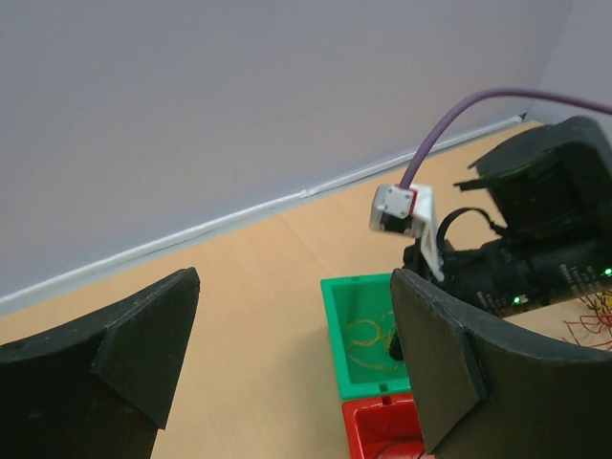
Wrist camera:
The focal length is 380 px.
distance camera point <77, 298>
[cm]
About 45.5 cm
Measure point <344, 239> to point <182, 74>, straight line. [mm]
About 288 mm
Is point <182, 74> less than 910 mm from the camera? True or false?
True
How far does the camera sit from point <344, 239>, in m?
About 0.524 m
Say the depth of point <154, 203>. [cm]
About 49.3 cm
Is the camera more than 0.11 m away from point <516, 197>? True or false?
True
